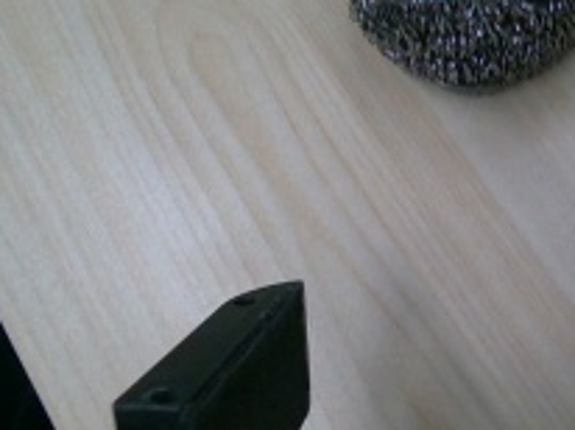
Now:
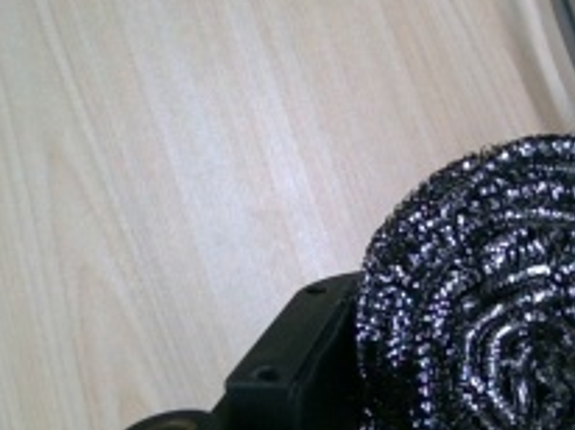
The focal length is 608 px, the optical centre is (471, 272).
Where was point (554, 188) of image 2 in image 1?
moved
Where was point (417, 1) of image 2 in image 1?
out of view
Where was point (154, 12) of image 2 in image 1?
out of view
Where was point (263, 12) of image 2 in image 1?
out of view
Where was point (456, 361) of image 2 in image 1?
moved
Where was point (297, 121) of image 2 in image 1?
out of view
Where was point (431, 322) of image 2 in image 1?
moved
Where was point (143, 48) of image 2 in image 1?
out of view
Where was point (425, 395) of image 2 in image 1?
moved
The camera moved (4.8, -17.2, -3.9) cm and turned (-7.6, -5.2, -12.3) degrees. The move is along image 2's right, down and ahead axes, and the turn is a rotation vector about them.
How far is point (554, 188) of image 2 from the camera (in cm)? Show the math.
Match in image 1: it moved, so can't triangulate
Depth by eye ≈ 7.1 cm
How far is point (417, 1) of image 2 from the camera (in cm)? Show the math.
Match in image 1: out of view, so can't triangulate
Depth by eye ≈ 18.6 cm
